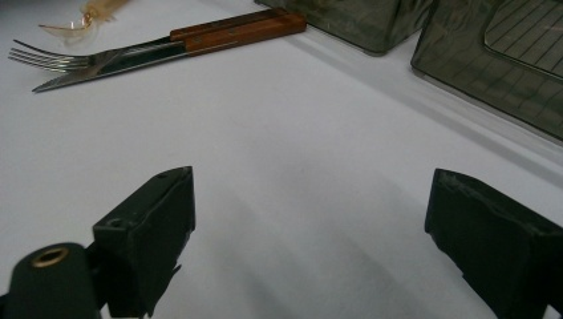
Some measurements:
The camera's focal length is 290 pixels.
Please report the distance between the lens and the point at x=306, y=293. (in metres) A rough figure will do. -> 0.11 m
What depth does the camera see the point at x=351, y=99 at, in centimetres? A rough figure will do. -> 18 cm
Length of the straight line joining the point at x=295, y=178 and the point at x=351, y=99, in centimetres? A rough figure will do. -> 7 cm
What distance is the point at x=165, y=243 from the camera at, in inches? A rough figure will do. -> 3 in
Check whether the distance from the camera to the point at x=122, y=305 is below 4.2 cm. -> No
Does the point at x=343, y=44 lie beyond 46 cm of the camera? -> No
